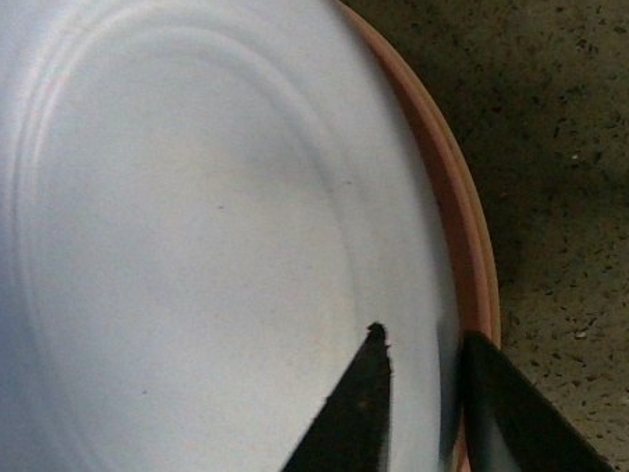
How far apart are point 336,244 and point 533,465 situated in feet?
0.270

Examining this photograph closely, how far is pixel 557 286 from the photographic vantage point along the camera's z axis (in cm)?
14.6

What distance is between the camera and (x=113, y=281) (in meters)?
0.191

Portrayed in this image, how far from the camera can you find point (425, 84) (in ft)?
0.527

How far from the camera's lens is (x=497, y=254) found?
153mm

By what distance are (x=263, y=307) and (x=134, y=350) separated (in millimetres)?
60

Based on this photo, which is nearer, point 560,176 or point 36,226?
point 560,176

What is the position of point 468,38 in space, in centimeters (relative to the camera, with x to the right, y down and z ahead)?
(4.4, -5.7, 15.4)

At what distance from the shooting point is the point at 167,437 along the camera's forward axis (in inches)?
7.21

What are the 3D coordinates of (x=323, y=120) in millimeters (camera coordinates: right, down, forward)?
(2, -29, 138)

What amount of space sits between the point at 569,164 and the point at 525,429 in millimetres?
93

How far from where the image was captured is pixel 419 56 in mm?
162

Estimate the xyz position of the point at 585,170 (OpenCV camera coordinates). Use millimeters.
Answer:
(71, -17, 140)

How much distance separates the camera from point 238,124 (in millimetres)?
153

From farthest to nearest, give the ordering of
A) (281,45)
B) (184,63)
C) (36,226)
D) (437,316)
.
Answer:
(36,226), (184,63), (281,45), (437,316)

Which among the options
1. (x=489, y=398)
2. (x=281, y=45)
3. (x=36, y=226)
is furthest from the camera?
(x=36, y=226)

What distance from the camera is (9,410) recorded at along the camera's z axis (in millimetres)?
209

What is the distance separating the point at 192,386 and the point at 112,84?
97 millimetres

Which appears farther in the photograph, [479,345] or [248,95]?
[248,95]

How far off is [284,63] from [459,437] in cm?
9.7

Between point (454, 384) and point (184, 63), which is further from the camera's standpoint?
point (184, 63)

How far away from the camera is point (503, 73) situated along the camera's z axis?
15.0 centimetres

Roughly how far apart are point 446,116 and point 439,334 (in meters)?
0.082
